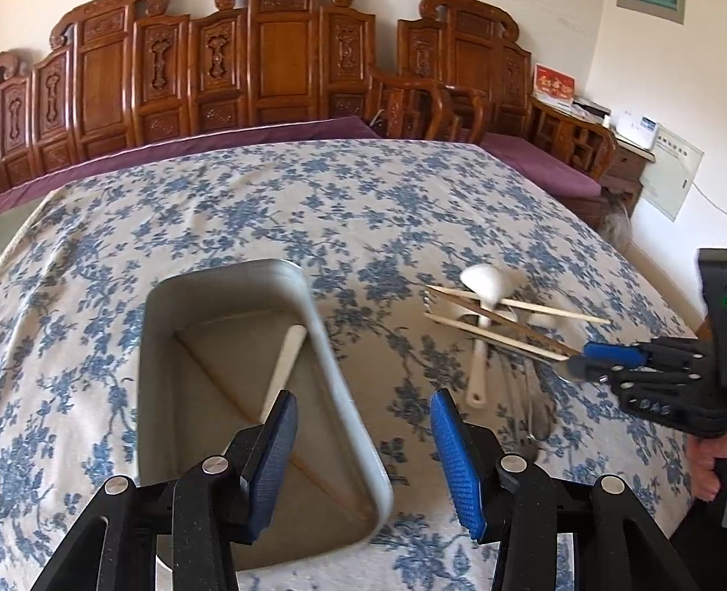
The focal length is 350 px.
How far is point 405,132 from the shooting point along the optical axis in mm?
969

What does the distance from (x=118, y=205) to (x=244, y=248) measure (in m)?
0.272

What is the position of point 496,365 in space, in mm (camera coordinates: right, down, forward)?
(112, 58, 274)

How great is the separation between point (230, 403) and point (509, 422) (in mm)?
205

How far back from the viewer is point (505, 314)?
302 mm

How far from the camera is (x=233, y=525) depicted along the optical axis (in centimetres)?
6.0

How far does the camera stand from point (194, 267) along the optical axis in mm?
330

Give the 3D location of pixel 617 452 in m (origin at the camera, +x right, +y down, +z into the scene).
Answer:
(0.212, 0.128, 0.209)

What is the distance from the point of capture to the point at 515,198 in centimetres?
55.1

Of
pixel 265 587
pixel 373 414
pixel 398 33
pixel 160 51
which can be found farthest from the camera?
pixel 398 33

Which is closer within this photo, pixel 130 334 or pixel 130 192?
pixel 130 334

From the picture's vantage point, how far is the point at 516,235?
0.447 meters

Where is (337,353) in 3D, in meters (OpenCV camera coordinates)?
(-0.021, 0.045, 0.269)

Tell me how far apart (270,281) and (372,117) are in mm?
1134

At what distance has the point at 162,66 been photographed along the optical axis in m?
0.895

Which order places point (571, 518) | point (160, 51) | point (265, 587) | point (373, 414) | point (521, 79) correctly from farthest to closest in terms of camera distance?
point (521, 79)
point (160, 51)
point (373, 414)
point (265, 587)
point (571, 518)

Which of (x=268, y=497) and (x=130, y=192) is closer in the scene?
(x=268, y=497)

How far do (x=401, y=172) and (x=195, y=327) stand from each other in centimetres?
43.0

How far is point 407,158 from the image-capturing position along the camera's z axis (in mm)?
624

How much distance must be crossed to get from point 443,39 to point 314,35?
543 millimetres

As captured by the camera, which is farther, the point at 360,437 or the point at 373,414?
the point at 373,414

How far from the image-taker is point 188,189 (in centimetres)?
46.6

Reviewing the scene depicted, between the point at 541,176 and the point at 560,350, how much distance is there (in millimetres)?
897
